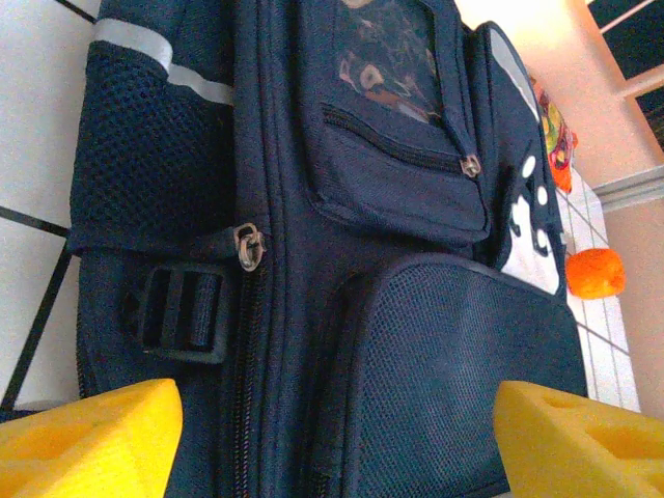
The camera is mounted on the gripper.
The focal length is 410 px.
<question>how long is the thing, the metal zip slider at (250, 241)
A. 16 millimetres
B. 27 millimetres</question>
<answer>A</answer>
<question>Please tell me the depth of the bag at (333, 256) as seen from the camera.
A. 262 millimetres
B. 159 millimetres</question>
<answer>B</answer>
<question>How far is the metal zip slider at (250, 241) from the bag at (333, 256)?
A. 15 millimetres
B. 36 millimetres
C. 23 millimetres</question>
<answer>B</answer>
